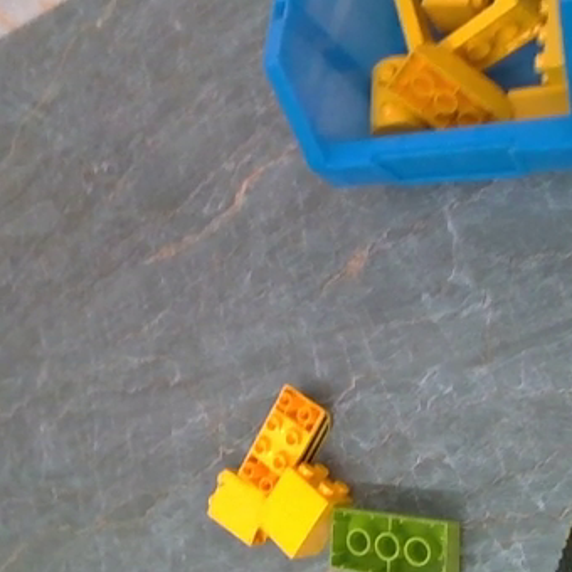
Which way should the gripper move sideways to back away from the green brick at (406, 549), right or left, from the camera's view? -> left
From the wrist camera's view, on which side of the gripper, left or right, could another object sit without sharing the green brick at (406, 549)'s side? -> left
